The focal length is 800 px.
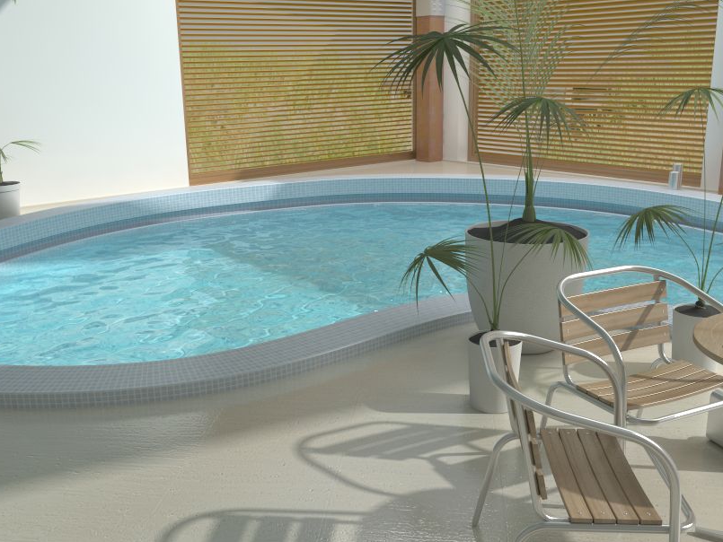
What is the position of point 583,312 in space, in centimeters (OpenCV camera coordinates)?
(80, 15, 287)

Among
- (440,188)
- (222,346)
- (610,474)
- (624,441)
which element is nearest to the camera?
(610,474)

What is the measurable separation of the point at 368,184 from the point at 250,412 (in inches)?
279

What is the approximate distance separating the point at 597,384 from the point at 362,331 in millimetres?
1739

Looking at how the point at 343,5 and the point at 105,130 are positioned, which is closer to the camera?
the point at 105,130

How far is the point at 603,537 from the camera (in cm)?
266

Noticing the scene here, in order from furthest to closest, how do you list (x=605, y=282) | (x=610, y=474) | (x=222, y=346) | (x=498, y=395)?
(x=605, y=282), (x=222, y=346), (x=498, y=395), (x=610, y=474)

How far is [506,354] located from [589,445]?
0.41m

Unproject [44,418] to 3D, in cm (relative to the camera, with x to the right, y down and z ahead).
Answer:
(-146, 68, 363)

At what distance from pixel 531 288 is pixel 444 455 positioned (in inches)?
47.7

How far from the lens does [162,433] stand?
346 cm

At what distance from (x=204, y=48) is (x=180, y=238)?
9904mm

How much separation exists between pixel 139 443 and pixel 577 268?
234cm

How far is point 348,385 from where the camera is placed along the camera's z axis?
3.95 metres

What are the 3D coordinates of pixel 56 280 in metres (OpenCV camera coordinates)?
(-2.70, 0.08, 7.00)

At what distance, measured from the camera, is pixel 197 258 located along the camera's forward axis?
7695mm

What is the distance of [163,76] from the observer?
9900mm

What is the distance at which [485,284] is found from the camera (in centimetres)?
421

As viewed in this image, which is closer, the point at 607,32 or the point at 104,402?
the point at 104,402

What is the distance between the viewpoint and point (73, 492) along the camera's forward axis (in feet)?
9.80

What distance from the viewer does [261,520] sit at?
9.15 ft

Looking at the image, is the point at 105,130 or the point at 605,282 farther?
the point at 105,130

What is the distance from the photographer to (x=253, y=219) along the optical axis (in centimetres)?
961
